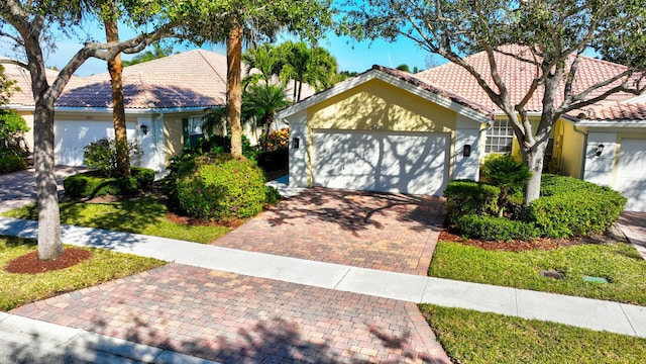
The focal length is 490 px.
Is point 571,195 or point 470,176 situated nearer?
point 571,195

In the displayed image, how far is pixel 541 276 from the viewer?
940cm

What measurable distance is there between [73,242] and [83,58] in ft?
14.4

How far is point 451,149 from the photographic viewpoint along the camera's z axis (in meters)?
16.0

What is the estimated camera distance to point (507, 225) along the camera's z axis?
1145 centimetres

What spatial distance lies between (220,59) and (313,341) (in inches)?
1123

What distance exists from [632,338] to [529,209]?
502 cm

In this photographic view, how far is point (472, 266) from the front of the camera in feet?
32.6

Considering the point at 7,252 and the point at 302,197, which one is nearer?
the point at 7,252

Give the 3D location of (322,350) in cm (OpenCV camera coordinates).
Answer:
(-1, 233, 675)

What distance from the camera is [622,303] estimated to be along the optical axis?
324 inches

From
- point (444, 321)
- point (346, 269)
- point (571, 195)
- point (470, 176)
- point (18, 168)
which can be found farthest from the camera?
point (18, 168)

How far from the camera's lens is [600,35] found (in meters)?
10.4

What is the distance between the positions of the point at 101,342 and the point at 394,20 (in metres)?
9.61

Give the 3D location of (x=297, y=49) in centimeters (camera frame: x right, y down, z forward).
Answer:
(-125, -647, 2367)

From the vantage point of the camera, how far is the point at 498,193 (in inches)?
476

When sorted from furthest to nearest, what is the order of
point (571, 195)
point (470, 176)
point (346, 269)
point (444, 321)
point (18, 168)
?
1. point (18, 168)
2. point (470, 176)
3. point (571, 195)
4. point (346, 269)
5. point (444, 321)

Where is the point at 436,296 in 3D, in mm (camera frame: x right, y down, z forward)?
(1993, 2011, 8523)

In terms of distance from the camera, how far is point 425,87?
15.8m

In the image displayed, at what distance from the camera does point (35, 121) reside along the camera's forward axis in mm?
9430

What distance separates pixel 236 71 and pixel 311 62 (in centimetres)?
980

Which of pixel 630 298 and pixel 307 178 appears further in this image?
pixel 307 178

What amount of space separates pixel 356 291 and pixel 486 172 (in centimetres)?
531
